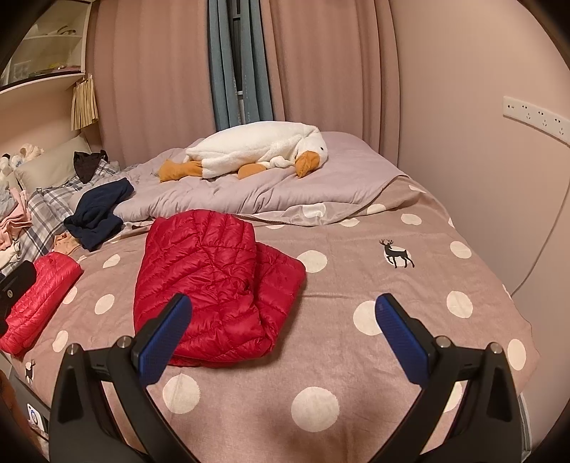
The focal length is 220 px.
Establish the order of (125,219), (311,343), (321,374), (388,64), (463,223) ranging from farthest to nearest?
(388,64) → (463,223) → (125,219) → (311,343) → (321,374)

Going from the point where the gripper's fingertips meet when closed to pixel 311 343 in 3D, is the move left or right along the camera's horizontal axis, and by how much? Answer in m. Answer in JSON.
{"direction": "right", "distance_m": 0.038}

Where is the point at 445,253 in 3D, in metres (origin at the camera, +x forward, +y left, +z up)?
(0.417, -0.378, -0.047)

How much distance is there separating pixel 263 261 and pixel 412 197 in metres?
0.507

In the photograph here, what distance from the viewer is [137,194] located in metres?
0.776

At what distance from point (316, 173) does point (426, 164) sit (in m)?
0.782

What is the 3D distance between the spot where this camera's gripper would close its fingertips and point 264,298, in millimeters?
197

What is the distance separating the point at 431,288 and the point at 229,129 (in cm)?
84.5

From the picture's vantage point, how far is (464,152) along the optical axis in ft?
2.303

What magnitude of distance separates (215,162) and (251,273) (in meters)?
0.571

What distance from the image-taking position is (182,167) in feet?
2.513

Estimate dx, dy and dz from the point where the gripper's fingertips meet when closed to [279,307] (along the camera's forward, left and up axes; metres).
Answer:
(0.176, 0.009, -0.070)

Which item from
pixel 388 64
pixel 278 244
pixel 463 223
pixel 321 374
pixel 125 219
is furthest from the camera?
pixel 388 64

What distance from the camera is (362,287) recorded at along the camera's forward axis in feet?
1.257

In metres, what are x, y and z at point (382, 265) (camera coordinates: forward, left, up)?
(0.421, -0.202, -0.067)

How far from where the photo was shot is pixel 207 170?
2.451 feet

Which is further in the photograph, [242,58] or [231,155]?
[242,58]

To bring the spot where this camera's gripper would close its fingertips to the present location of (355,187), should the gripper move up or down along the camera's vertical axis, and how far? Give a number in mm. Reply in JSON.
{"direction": "up", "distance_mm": 175}

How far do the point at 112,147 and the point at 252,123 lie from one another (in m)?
1.273

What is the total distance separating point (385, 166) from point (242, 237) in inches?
27.17

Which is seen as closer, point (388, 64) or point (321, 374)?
point (321, 374)

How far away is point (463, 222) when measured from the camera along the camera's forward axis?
0.786 metres

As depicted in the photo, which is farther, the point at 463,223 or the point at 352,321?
the point at 463,223

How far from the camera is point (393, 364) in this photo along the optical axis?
250 millimetres

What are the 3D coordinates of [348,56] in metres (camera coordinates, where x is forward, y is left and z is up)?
(0.977, -0.388, 1.088)

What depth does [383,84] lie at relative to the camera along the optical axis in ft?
3.522

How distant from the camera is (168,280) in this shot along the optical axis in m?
0.290
